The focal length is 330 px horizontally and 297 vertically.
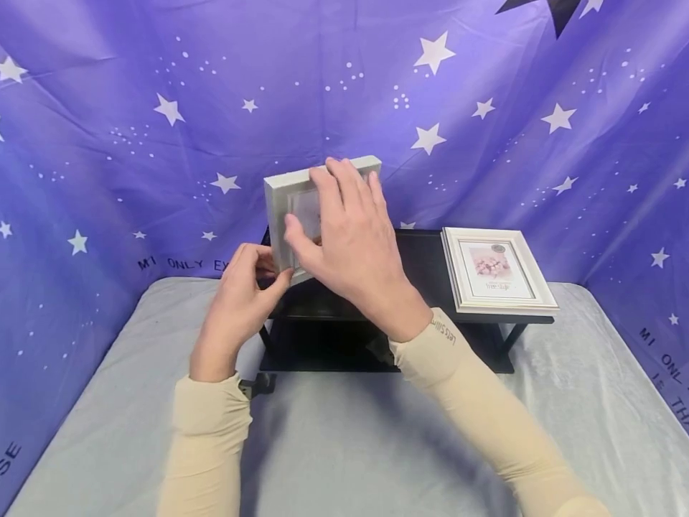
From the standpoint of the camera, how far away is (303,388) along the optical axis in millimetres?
593

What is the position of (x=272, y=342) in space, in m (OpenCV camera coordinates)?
(-0.138, 0.180, 0.669)

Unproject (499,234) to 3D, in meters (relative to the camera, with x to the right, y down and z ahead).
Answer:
(0.285, -0.048, 0.586)

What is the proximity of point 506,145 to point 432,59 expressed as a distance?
0.209m

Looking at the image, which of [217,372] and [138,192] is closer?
[217,372]

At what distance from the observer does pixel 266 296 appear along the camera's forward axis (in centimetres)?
42.8

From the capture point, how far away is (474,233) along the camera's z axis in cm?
58.9

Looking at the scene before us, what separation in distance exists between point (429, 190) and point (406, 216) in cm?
7.4

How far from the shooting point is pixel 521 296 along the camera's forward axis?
48.3 cm

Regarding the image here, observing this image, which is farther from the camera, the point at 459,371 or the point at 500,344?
the point at 500,344

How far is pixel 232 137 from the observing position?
53.3cm

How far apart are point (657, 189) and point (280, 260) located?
68.4 cm

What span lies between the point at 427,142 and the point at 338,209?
247 millimetres

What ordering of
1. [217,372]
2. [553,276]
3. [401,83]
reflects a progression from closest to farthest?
[217,372], [401,83], [553,276]

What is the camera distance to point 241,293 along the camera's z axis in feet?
1.330

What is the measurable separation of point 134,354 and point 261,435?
0.293m

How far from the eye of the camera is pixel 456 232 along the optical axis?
59.0cm

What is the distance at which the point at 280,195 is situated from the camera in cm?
36.3

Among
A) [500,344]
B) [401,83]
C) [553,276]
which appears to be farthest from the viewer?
[553,276]

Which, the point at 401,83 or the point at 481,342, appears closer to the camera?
the point at 401,83

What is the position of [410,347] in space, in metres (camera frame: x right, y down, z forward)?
(0.064, 0.096, 0.321)

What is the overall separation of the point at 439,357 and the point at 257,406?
0.385 m

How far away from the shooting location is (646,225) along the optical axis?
22.83 inches
